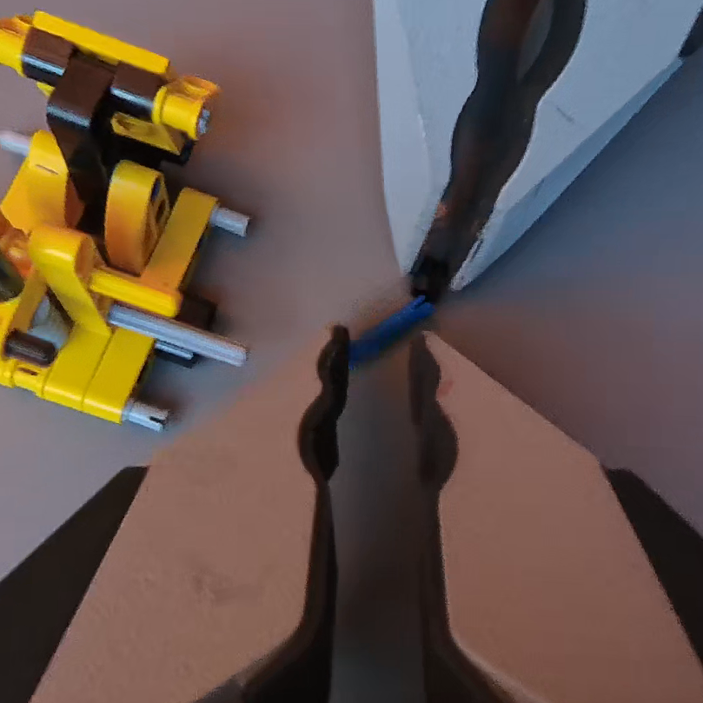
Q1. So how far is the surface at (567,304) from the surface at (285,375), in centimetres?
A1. 8.6 centimetres

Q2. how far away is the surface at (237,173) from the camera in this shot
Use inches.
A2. 6.8 inches

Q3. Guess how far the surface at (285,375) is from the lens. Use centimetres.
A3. 11.6 centimetres

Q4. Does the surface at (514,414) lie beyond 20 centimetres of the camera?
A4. no

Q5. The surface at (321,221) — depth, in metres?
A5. 0.171 metres

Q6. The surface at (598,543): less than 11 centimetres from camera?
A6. yes

